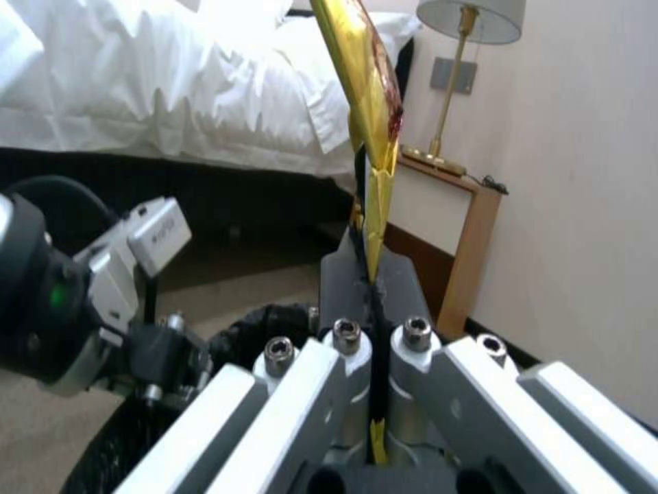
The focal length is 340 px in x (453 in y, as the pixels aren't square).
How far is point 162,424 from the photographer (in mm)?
212

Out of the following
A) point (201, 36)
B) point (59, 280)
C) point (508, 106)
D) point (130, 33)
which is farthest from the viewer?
point (508, 106)

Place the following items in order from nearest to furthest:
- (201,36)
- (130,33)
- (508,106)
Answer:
1. (130,33)
2. (201,36)
3. (508,106)

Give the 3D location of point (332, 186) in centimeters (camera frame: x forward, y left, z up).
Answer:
(120.9, -1.2, 16.7)

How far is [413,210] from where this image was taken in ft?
3.425

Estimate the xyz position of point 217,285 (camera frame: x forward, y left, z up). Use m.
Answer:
(1.067, 0.359, -0.091)

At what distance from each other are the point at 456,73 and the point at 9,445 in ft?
4.273

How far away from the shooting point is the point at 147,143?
65.8cm

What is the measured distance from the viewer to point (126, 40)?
564mm

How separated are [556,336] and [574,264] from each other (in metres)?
0.195

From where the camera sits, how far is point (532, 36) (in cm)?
120.0

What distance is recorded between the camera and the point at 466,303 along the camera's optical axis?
1201 mm

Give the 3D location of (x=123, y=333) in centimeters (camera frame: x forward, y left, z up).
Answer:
(20.0, 12.5, -3.9)

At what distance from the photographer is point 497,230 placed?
4.153ft

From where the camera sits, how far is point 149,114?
623 mm

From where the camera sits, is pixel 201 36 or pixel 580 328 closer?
pixel 201 36

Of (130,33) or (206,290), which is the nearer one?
(130,33)

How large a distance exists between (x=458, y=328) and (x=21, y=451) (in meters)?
1.181

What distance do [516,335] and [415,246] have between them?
482 millimetres

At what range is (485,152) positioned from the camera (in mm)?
1295

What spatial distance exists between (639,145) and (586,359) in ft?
1.745

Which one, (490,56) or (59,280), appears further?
(490,56)

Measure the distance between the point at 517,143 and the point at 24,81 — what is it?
137.0cm
